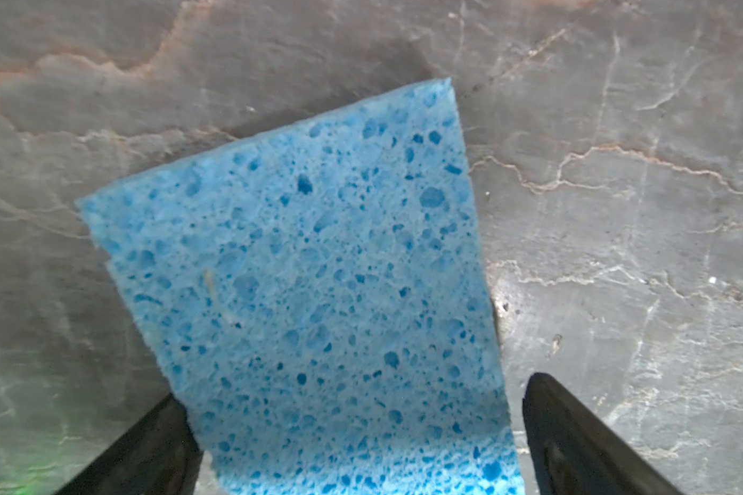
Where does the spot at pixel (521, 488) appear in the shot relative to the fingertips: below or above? Below
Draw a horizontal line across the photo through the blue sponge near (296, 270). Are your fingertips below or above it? Below
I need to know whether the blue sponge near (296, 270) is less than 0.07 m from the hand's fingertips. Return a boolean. True
